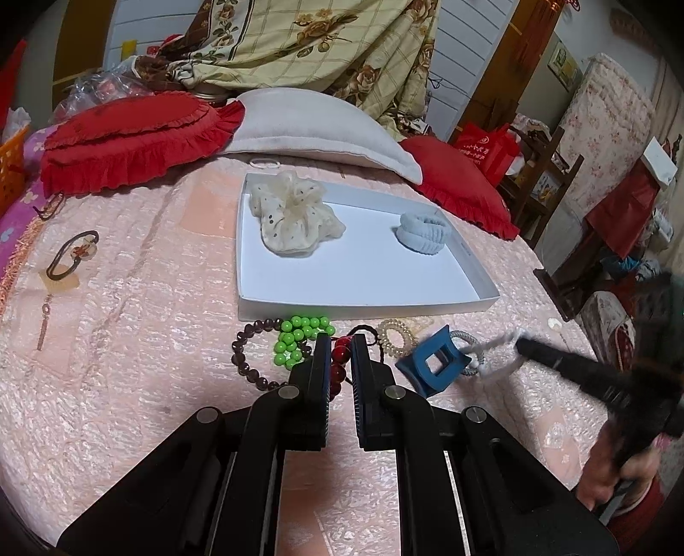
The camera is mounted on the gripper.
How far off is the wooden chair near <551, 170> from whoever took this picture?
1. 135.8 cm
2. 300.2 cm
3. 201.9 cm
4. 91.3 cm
4.
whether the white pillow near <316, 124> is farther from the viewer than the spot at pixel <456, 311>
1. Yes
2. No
1.
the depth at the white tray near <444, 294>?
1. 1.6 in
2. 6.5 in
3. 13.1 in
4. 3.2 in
3.
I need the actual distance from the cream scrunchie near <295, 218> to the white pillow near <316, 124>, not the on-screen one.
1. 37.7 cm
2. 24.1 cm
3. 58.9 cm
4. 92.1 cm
2.
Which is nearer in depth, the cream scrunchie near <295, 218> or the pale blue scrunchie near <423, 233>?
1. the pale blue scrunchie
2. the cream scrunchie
2.
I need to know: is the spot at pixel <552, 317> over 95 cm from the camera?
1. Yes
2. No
2.
